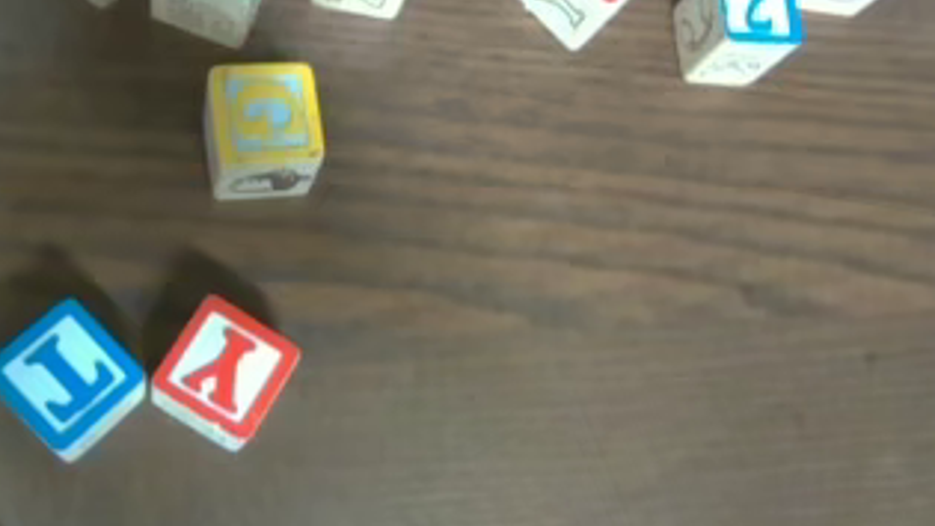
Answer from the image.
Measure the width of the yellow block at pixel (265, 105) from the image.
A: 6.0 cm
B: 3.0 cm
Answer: B: 3.0 cm
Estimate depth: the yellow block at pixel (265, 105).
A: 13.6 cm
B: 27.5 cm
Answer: B: 27.5 cm
